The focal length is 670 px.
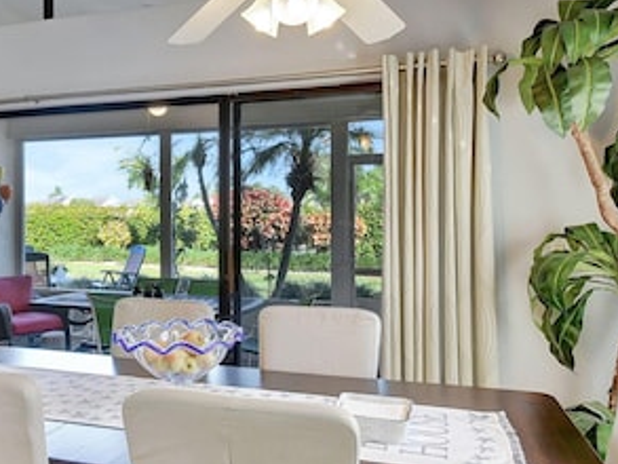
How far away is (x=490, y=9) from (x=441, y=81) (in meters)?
0.40

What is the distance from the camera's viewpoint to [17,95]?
371 cm

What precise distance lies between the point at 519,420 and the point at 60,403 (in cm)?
132

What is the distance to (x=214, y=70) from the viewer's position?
11.2ft

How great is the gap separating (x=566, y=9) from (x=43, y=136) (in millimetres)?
3681

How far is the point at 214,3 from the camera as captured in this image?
2020mm

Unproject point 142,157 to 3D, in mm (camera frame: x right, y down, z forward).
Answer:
(-1101, -494, 4251)

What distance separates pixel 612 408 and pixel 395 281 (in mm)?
961

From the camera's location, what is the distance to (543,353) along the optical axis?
3.16 meters

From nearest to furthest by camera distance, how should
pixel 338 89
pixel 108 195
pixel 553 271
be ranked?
1. pixel 553 271
2. pixel 338 89
3. pixel 108 195

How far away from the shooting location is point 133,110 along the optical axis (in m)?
3.74

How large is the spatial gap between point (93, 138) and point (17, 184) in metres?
1.10

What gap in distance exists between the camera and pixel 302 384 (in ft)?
7.21

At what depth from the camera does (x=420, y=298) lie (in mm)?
3105

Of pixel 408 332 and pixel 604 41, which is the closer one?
pixel 604 41

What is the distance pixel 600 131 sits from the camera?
3036 mm

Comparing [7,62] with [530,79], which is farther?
[7,62]

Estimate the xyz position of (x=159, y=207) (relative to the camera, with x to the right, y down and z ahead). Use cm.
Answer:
(-98, -16, 422)

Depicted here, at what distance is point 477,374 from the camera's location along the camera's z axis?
10.0 feet

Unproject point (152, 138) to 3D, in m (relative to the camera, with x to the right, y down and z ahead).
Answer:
(-1.00, -0.60, 4.11)

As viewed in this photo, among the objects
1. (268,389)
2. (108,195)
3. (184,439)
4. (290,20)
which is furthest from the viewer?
(108,195)

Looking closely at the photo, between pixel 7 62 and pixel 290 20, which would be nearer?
pixel 290 20

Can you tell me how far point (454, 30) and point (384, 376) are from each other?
5.34 feet
